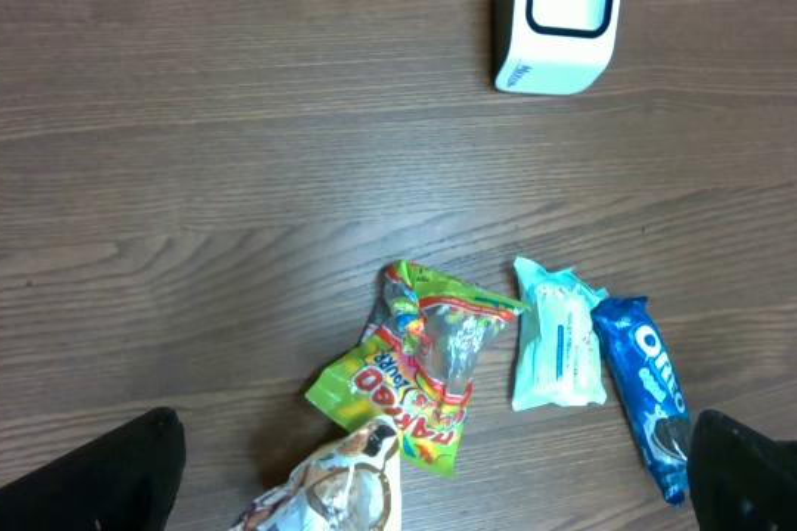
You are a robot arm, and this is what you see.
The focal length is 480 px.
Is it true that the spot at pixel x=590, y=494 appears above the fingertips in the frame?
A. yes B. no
B
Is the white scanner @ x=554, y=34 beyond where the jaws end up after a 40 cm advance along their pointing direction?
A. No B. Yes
A
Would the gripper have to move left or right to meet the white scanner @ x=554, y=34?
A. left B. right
B
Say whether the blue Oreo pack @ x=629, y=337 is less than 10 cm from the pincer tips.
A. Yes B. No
B
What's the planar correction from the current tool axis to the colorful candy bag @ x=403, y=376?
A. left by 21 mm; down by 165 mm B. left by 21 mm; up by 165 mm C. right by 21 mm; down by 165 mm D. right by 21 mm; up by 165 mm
A
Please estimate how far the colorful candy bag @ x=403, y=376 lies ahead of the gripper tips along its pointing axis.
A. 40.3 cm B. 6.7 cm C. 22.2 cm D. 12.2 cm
C
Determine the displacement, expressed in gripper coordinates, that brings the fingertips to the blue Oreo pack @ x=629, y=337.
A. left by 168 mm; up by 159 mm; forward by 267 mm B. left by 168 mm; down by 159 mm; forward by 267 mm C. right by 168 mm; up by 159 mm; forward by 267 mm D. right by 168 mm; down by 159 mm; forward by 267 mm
D
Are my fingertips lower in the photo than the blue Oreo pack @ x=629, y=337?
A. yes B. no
A
